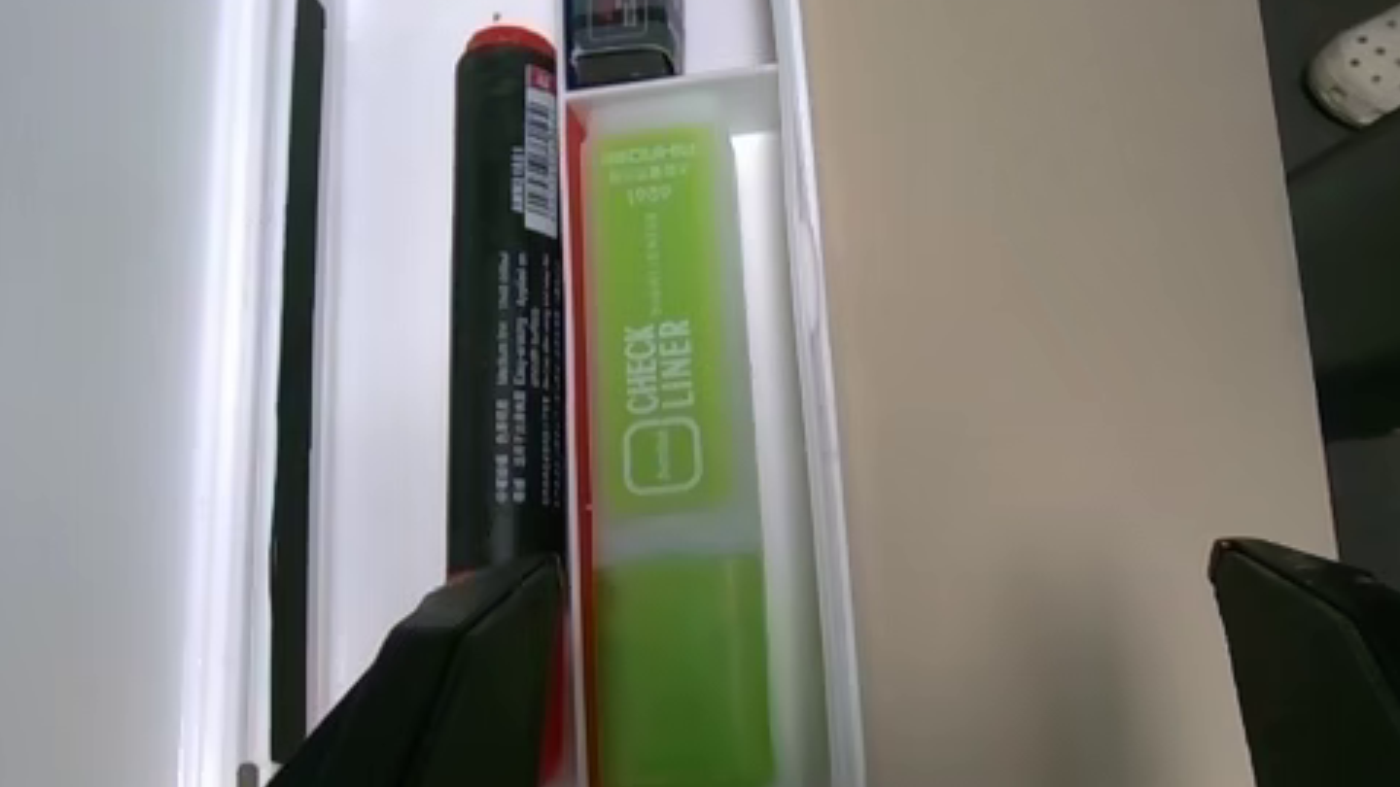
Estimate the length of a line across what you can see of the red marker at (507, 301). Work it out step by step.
Physical size ≈ 1.7 cm
Edges: (453, 301), (561, 301)
Size in pixels = 561 − 453 = 108 px
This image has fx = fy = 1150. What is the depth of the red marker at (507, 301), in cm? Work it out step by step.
Distance = focal length × physical size / size in pixels = 1150 × 1.7 / 108 = 18.1 cm
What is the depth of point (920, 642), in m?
0.174
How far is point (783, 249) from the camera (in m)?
0.188
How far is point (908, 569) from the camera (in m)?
0.177
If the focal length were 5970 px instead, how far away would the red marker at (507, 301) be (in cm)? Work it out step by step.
Distance = focal length × physical size / size in pixels = 5970 × 1.7 / 108 = 94.0 cm
